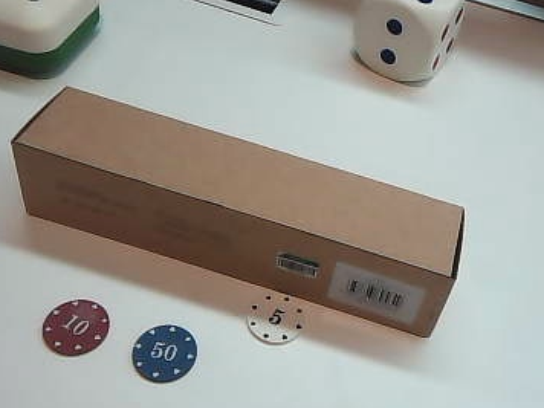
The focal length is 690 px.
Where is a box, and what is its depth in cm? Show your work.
Location: (369, 248)
Edges: (13, 140), (455, 276)
Size in pixels = √((455 − 13)² + (276 − 140)²) = 462 px
Actual size ≈ 29.1 cm
Distance = focal length × actual size / size in pixels = 690 × 29.1 / 462 = 43.5 cm
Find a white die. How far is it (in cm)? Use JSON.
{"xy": [408, 14], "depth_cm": 61.4}
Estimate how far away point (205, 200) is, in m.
0.435
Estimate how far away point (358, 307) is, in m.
0.468
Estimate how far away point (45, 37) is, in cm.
55.2
